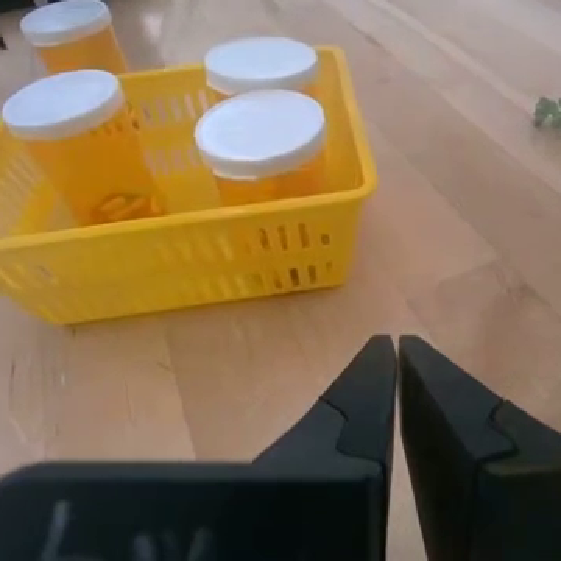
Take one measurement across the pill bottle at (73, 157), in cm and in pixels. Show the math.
Real span: about 4.1 cm
Edges: (40, 171), (136, 132)
Apparent span = sqrt((136 - 40)^2 + (171 - 132)^2) = 104 px
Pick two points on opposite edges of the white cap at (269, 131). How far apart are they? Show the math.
Real span: about 4.5 cm
Edges: (198, 146), (325, 121)
Apparent span = sqrt((325 - 198)^2 + (146 - 121)^2) = 129 px
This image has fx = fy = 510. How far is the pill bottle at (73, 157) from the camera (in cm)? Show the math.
Distance = focal length * real span / apparent span = 510 * 4.1 / 104 = 20.1 cm
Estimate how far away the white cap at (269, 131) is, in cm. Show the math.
Distance = focal length * real span / apparent span = 510 * 4.5 / 129 = 17.8 cm
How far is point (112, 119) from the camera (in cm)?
20.4
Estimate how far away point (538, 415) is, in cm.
17.1
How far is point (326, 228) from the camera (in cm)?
17.8
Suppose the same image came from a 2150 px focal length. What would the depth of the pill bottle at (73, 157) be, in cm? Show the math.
Distance = focal length * real span / apparent span = 2150 * 4.1 / 104 = 84.8 cm
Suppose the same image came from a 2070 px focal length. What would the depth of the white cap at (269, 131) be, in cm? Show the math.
Distance = focal length * real span / apparent span = 2070 * 4.5 / 129 = 72.2 cm
